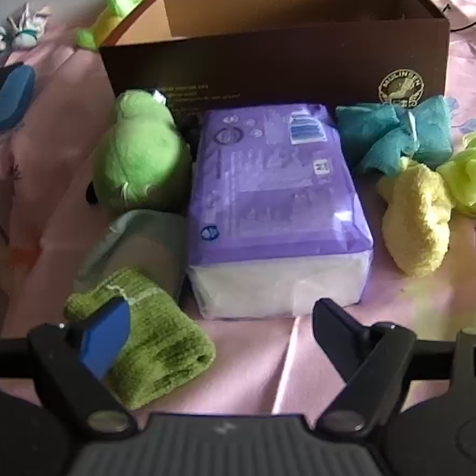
i need the depth for the brown cardboard box at pixel (330,37) -> approx. 29.2 cm
Any idea how wide the purple tissue pack is? -> approx. 10.0 cm
distance from camera to the purple tissue pack? -> approx. 20.9 cm
What distance separates the purple tissue pack at pixel (279,234) from the brown cardboard box at pixel (330,37)? -> approx. 17.9 cm
